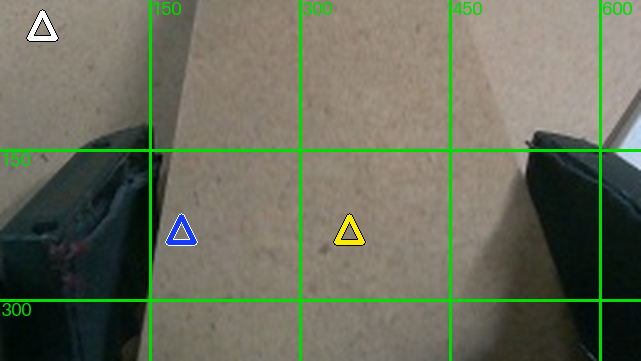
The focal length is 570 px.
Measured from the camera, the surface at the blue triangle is 8 cm away.
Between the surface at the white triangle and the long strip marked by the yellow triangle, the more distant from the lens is the surface at the white triangle.
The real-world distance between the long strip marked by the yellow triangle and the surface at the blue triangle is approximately 2 cm.
